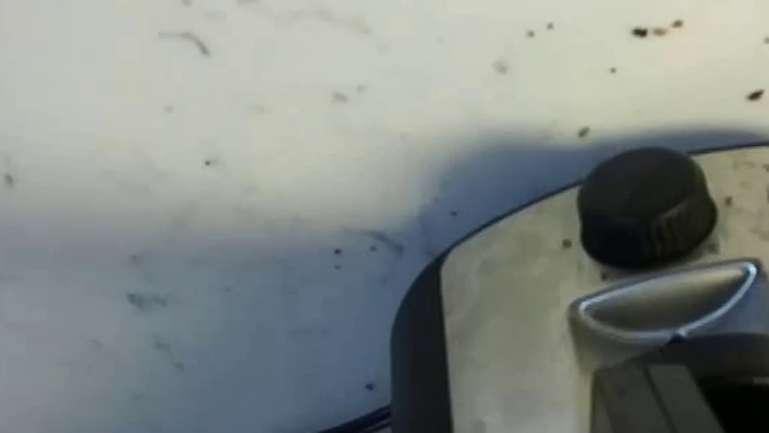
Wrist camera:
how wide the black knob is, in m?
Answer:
0.027
